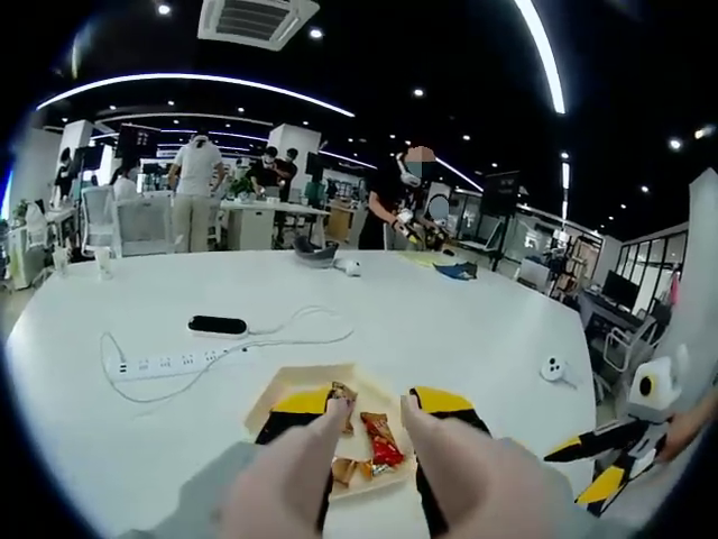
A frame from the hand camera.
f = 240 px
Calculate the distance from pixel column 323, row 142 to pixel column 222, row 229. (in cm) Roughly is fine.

413 cm

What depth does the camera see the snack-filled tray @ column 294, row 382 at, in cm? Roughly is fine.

30 cm

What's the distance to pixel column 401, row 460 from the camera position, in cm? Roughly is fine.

20 cm

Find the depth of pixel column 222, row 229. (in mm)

2715 mm

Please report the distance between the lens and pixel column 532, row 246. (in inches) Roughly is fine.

193 in

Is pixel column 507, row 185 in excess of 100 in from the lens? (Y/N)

N

